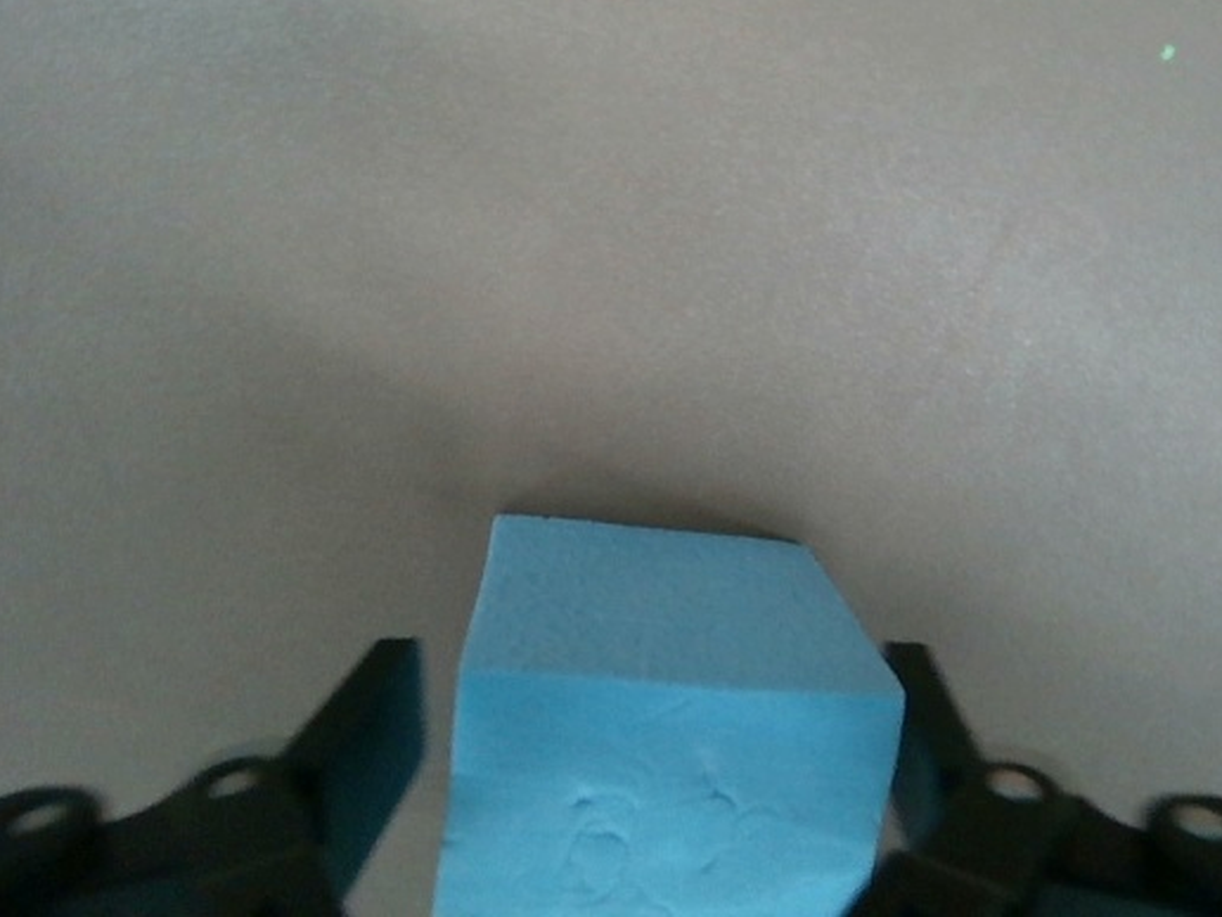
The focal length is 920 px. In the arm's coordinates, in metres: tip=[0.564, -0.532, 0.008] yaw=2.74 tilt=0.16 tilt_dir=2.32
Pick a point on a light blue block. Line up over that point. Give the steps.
Light blue block: pixel (666, 728)
Spot straight below the gripper: (650, 705)
Offset right in the picture ~ -0.002 m
Offset up in the picture ~ 0.022 m, after correcting for the viewing angle (in raw pixels, the point is below the landing spot)
Picture right, in the arm's axes = (cos(yaw), sin(yaw)) = (cos(2.74), sin(2.74)) = (-0.920, 0.391)
Picture up, in the arm's axes = (-sin(yaw), cos(yaw)) = (-0.391, -0.920)
Move = offset right * picture right + offset up * picture up = -0.002 * (-0.920, 0.391) + 0.022 * (-0.391, -0.920) = (-0.007, -0.021) m
Target = tip + move = (0.564, -0.532) + (-0.007, -0.021) = (0.557, -0.553) m
Distance to move = sqrt((-0.007)**2 + (-0.021)**2) = 0.022 m
Lined up already (within 0.02 m)? 0.022 >= 0.02, so no
